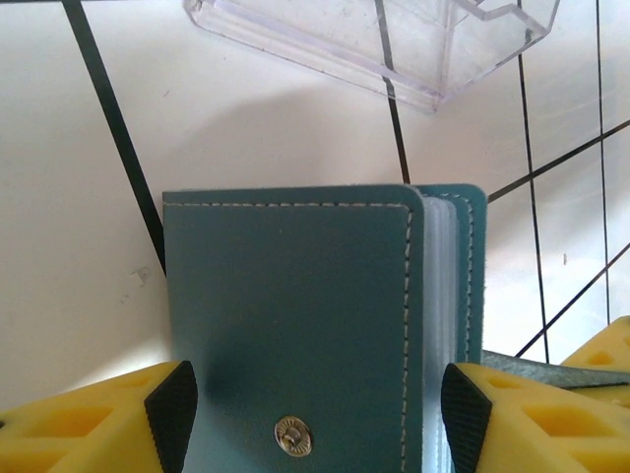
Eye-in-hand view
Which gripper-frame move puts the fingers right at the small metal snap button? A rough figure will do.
Left 6mm, down 4mm, back 12mm

